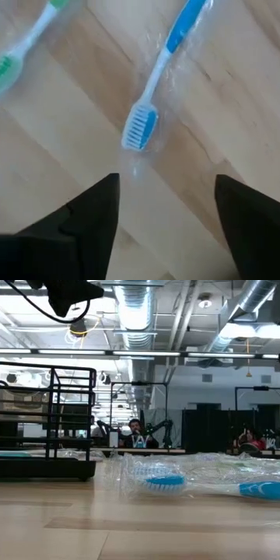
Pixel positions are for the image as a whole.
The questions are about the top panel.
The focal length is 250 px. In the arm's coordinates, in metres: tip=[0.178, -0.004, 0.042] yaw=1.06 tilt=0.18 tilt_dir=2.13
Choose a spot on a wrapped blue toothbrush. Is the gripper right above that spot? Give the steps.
Wrapped blue toothbrush: pixel (164, 75)
Where the gripper would land: (152, 151)
Gap right in the image ~ 0.007 m
Gap up in the image ~ 0.049 m
Image right, in the arm's axes = (cos(yaw), sin(yaw)) = (cos(1.06), sin(1.06)) = (0.489, 0.872)
Image up, in the arm's axes = (-sin(yaw), cos(yaw)) = (-0.872, 0.489)
Move = gap right * image right + gap up * image up = 0.007 * (0.489, 0.872) + 0.049 * (-0.872, 0.489) = (-0.039, 0.030) m
Target = tip + move = (0.178, -0.004) + (-0.039, 0.030) = (0.139, 0.026) m
Length of the move = sqrt((-0.039)**2 + 0.030**2) = 0.049 m
Lined up (within 0.02 m)? 0.049 >= 0.02, so no
